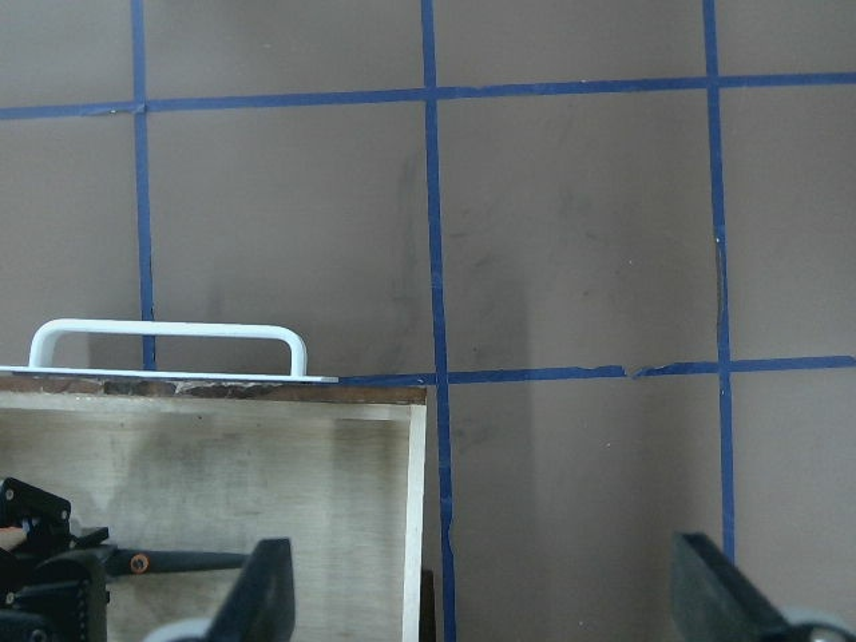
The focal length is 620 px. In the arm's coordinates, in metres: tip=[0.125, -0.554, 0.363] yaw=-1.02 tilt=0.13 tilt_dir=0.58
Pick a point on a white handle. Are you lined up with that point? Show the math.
White handle: at (46, 337)
Where the gripper would land: (449, 408)
Error right in the picture ~ -0.248 m
Error up in the picture ~ 0.062 m
Picture right, in the arm's axes = (cos(yaw), sin(yaw)) = (cos(-1.02), sin(-1.02)) = (0.523, -0.852)
Picture up, in the arm's axes = (-sin(yaw), cos(yaw)) = (0.852, 0.523)
Move = error right * picture right + error up * picture up = -0.248 * (0.523, -0.852) + 0.062 * (0.852, 0.523) = (-0.077, 0.244) m
Goal = tip + move = (0.125, -0.554) + (-0.077, 0.244) = (0.048, -0.310) m
Length of the move = sqrt((-0.077)**2 + 0.244**2) = 0.256 m
Lined up (within 0.02 m)? 0.256 >= 0.02, so no
